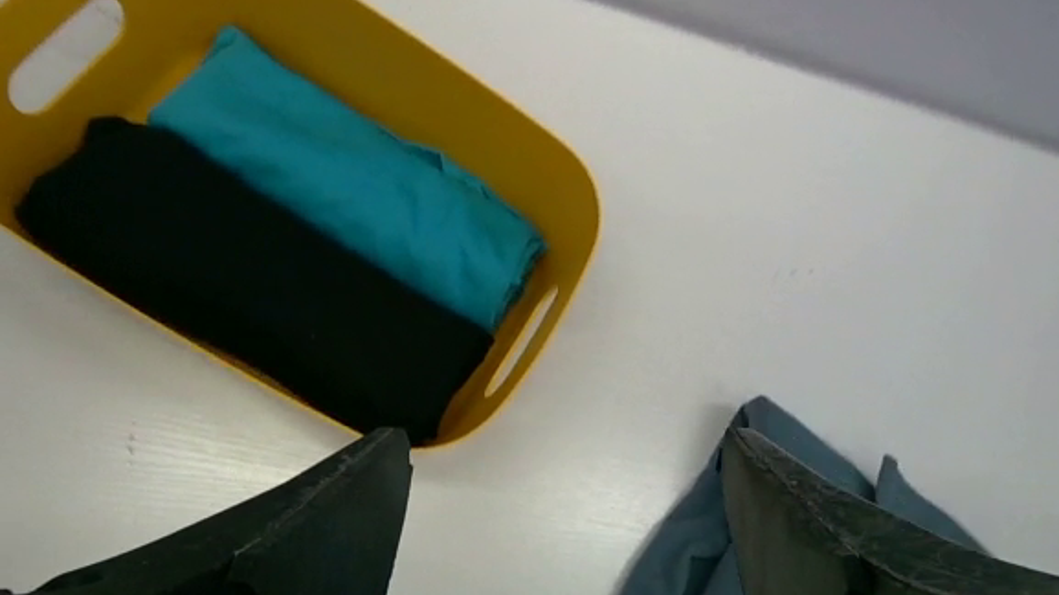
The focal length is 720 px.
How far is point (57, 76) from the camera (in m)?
0.44
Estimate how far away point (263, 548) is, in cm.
8.4
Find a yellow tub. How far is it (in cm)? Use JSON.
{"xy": [560, 188], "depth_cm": 43.8}
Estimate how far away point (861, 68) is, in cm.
64.7
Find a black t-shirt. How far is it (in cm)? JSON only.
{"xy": [241, 280], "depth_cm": 40.6}
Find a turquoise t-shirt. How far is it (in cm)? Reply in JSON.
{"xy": [351, 179], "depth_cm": 44.5}
